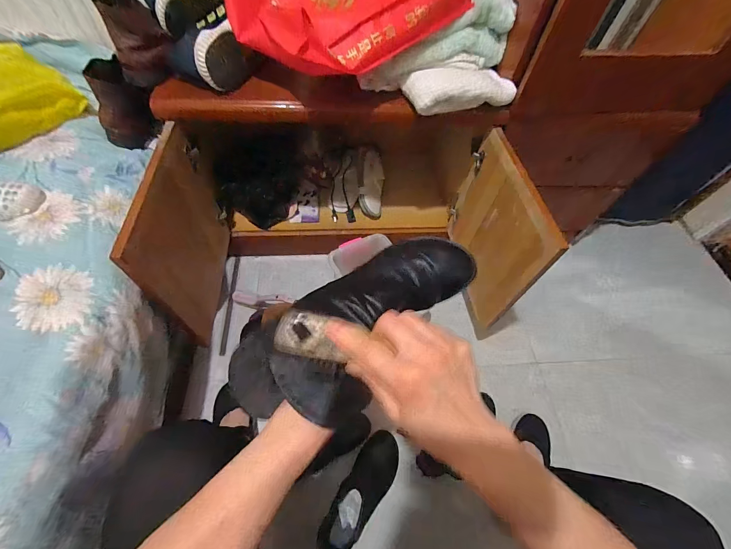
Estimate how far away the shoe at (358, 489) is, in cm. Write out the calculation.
Edges: (390, 432), (324, 548)
True size across the line of sight: about 29.0 cm
Apparent size = sqrt((390 - 324)^2 + (548 - 432)^2) = 133 px
Focal length: about 320 px
Distance from the camera = focal length * true size / apparent size = 320 * 29.0 / 133 = 69.8 cm
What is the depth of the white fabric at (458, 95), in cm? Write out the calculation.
Edges: (404, 95), (511, 81)
True size across the line of sight: about 20.8 cm
Apparent size = sqrt((511 - 404)^2 + (95 - 81)^2) = 108 px
Distance from the camera = focal length * true size / apparent size = 320 * 20.8 / 108 = 61.6 cm
